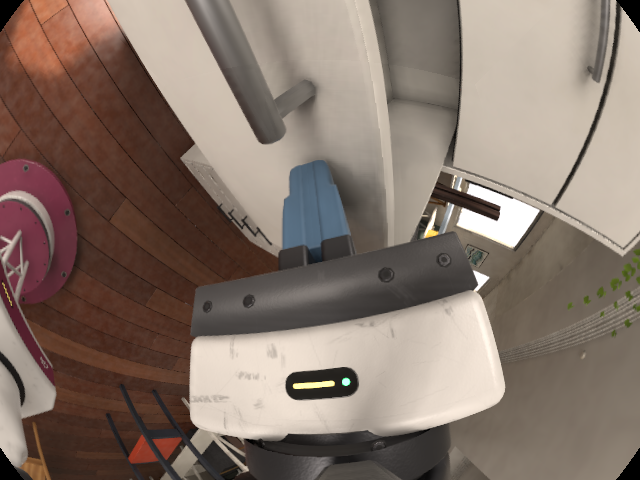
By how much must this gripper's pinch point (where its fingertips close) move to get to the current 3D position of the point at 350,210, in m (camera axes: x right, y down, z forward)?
(0.020, 0.011, 0.011)

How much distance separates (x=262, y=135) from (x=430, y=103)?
55.5cm

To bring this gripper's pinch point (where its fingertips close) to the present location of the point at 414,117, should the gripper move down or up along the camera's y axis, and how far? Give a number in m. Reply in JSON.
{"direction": "up", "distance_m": 0.238}

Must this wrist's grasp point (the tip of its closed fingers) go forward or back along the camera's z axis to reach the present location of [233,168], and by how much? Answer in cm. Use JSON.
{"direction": "forward", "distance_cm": 6.3}

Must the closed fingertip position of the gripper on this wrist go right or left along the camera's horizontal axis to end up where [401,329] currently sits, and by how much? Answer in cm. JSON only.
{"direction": "right", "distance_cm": 2.2}

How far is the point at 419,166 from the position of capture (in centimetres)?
34.0

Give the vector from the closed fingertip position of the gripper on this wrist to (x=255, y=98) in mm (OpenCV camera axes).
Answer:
(-17, -13, -70)

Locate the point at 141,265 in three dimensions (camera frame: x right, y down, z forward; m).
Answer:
(-0.843, 0.120, 0.853)

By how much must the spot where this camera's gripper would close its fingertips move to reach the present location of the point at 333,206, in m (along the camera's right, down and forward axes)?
(0.007, 0.016, -0.038)

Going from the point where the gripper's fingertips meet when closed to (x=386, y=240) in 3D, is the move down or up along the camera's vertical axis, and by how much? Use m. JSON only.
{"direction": "down", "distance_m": 0.030}

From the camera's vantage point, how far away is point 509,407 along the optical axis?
167.0 cm

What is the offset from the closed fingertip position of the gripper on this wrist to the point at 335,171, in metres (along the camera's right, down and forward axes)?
(0.010, -0.006, -0.012)

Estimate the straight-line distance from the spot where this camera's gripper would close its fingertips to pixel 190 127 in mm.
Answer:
143

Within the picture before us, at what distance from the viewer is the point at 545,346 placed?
1587 millimetres

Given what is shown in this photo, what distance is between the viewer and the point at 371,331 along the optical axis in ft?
0.178

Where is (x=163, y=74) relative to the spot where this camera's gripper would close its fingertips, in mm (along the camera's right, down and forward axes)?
(-119, -98, -13)

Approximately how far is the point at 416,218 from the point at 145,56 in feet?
1.143

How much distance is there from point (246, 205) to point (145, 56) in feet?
0.647

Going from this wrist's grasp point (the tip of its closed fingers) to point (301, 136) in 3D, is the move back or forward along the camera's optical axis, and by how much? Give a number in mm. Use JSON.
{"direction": "back", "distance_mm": 21}

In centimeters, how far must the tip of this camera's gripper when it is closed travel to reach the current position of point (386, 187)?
4.0
